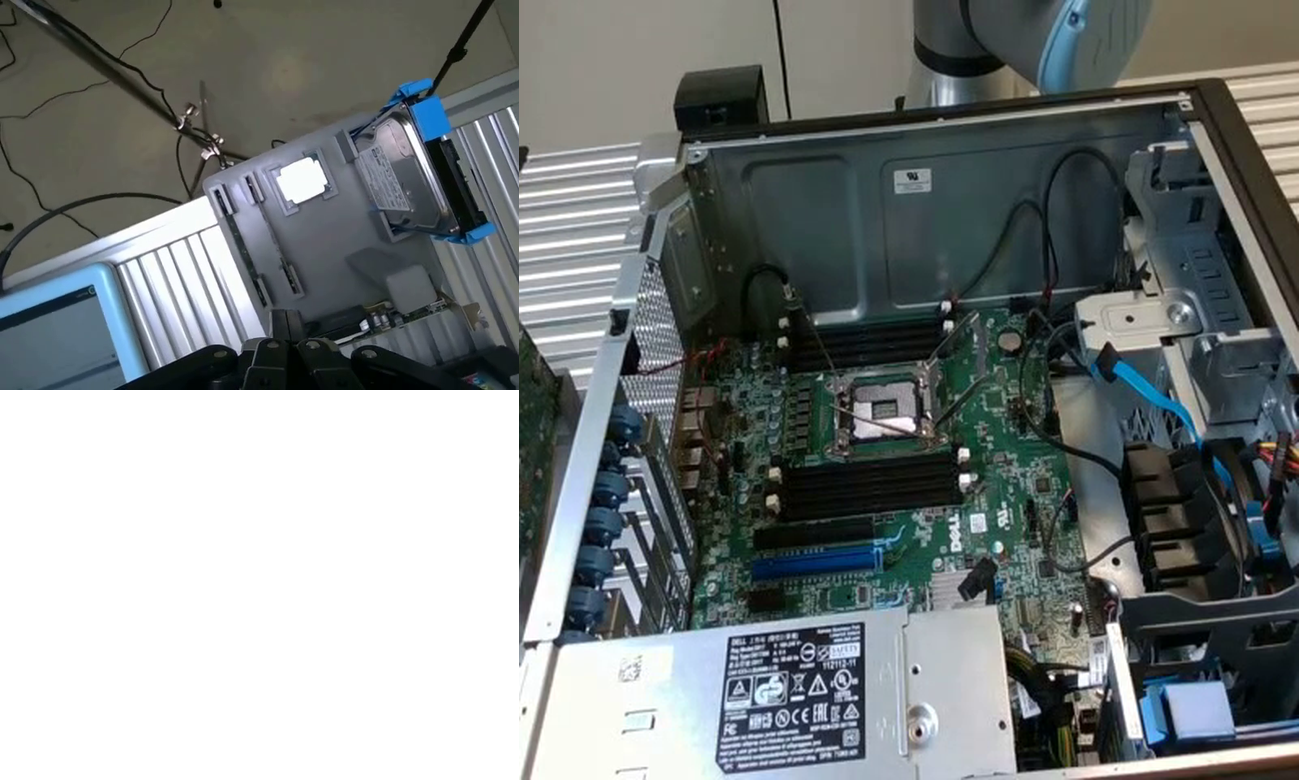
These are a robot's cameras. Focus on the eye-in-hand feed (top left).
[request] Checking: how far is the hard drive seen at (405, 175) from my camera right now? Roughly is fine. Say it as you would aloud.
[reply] twenty-four centimetres
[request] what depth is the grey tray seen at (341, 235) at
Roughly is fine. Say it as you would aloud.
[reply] thirty-six centimetres
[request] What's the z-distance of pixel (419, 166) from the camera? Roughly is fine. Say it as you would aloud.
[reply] twenty-two centimetres
